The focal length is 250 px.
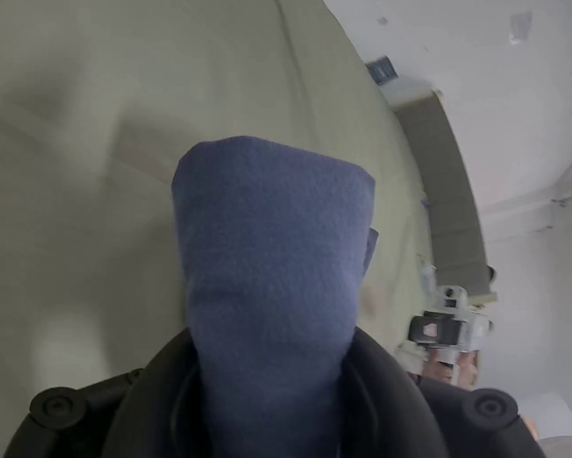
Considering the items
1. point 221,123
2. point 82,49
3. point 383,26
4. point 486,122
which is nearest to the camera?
point 82,49

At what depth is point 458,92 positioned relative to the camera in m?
1.212

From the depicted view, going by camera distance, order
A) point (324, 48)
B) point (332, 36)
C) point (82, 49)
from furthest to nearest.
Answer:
point (332, 36), point (324, 48), point (82, 49)

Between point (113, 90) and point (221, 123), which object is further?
point (221, 123)

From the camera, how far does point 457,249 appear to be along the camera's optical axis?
3.465 feet

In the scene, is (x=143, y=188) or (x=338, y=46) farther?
(x=338, y=46)

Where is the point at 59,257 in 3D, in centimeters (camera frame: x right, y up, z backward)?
(-10.8, -1.7, -8.9)

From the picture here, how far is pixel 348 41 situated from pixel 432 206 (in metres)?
0.887

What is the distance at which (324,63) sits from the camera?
1.452ft

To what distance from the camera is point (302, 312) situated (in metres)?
0.073

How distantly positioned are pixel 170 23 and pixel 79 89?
0.365ft

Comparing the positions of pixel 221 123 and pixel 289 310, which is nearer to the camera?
pixel 289 310

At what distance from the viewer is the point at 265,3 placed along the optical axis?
294mm

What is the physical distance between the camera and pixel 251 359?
74 mm

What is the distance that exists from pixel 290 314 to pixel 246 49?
10.95 inches

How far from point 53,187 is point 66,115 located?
1.67 inches

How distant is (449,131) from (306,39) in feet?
3.829

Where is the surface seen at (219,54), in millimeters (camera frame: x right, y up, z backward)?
(-63, 166, -196)

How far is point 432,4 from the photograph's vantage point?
673 mm

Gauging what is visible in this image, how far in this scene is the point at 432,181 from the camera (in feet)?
3.885

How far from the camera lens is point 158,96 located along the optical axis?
0.143 m

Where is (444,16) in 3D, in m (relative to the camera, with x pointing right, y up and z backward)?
(0.749, 0.939, -0.717)

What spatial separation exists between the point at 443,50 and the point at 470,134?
39.78 inches
